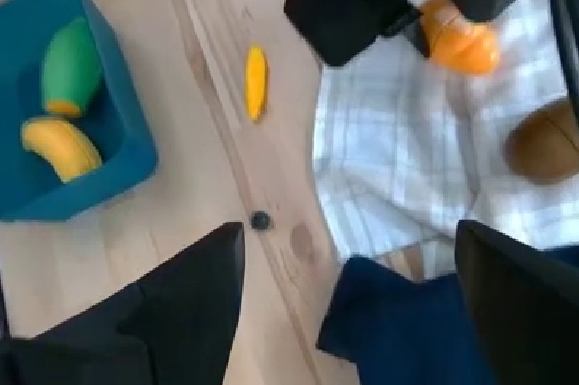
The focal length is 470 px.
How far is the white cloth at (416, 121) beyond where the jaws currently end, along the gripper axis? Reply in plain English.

Roughly 25.8 centimetres ahead of the tips.

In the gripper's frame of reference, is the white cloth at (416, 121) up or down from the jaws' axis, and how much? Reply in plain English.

The up/down offset of the white cloth at (416, 121) from the tool axis, in gripper coordinates, is 4.6 centimetres down.

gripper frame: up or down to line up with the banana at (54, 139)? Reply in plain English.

To aim directly at the banana at (54, 139), the end effector must shift, in its own frame, down.

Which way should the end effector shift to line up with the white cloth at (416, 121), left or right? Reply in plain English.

It's right for the white cloth at (416, 121).

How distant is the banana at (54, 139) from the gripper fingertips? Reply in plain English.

Something like 35.3 centimetres.

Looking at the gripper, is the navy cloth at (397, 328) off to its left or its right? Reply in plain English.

Right, as far as I can tell.

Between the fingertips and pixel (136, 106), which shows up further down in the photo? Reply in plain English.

The fingertips are further down in the photo.

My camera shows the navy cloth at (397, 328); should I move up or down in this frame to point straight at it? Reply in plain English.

Head down to aim at the navy cloth at (397, 328).

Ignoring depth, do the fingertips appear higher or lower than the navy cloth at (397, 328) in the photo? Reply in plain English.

The fingertips are higher in the photo.

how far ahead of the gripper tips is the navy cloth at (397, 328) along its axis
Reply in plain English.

Something like 13.6 centimetres.

